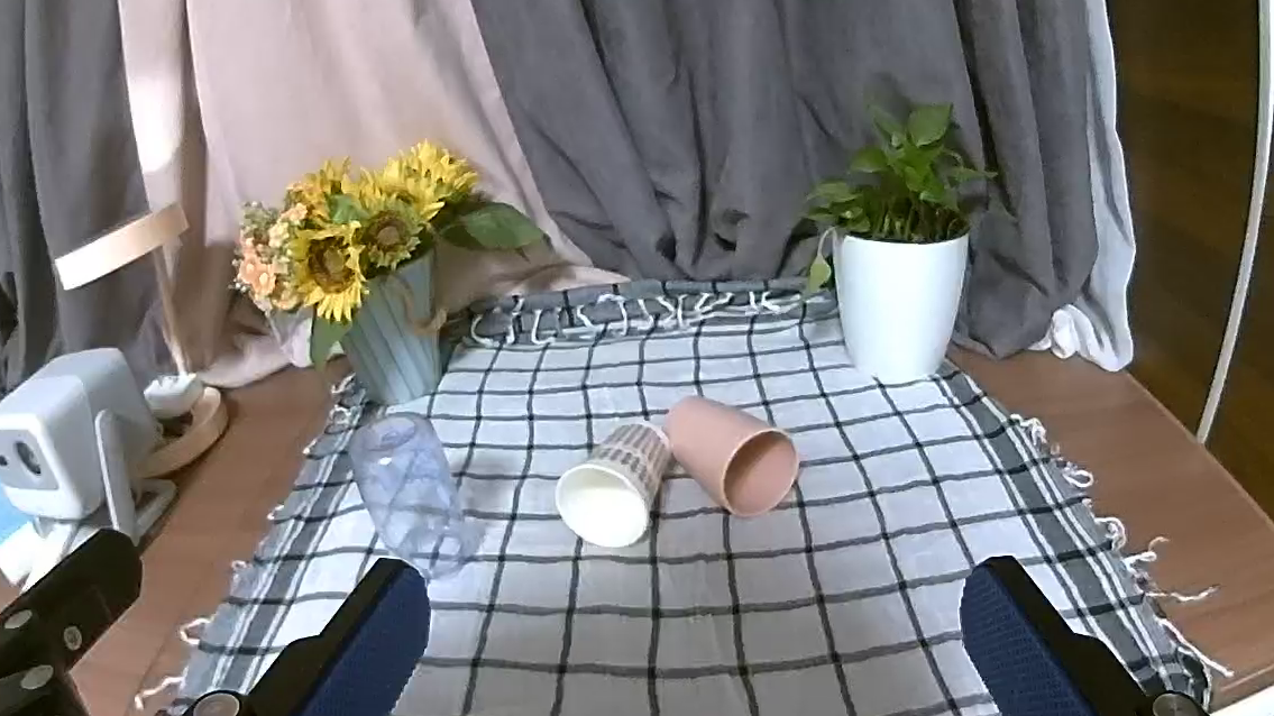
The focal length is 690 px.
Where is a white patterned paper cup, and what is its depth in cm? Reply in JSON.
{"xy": [605, 493], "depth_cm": 49.8}
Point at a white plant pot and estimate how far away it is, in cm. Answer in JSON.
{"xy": [898, 291], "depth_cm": 63.7}
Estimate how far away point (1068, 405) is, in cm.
62.6
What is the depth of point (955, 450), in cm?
57.7
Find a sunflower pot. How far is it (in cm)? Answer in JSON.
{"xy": [393, 336], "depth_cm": 69.4}
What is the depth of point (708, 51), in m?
0.695
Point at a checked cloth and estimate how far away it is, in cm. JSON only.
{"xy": [717, 700], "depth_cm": 38.2}
